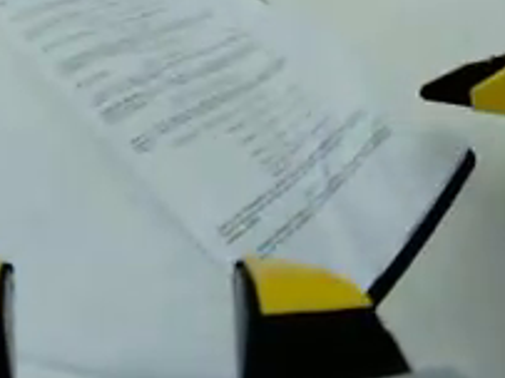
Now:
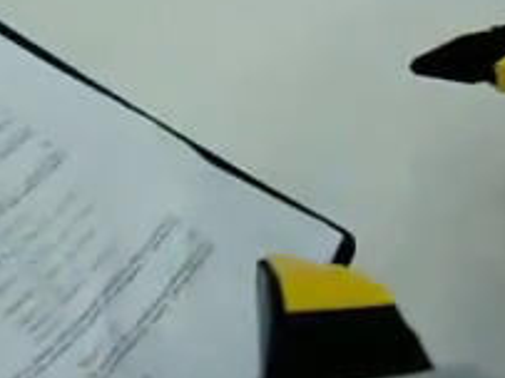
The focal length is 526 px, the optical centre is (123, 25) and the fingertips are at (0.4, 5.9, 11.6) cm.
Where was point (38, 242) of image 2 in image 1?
[269, 114]
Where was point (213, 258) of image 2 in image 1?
[389, 141]
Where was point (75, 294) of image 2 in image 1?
[298, 150]
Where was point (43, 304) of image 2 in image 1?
[275, 153]
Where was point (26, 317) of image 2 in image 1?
[266, 158]
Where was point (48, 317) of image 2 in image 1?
[279, 162]
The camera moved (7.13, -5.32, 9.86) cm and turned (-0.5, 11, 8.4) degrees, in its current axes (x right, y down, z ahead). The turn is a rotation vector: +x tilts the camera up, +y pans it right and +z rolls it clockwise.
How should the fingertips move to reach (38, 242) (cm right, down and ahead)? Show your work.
Same point in image 1: (269, 114)
Lens distortion: too large to triangulate
Depth by eye ≈ 20.8 cm
Right of the camera ≈ -3.6 cm
Down from the camera ≈ 9.2 cm
Offset = (right, down, depth) − fingertips = (-3.6, 9.2, 20.8) − (0.4, 5.9, 11.6) = (-4.0, 3.3, 9.2) cm
Between the fingers? no
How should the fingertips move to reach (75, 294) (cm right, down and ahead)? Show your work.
Same point in image 1: (298, 150)
Lens distortion: too large to triangulate
Depth by eye ≈ 18.9 cm
Right of the camera ≈ -1.9 cm
Down from the camera ≈ 10.7 cm
Offset = (right, down, depth) − fingertips = (-1.9, 10.7, 18.9) − (0.4, 5.9, 11.6) = (-2.3, 4.8, 7.3) cm
Between the fingers? no
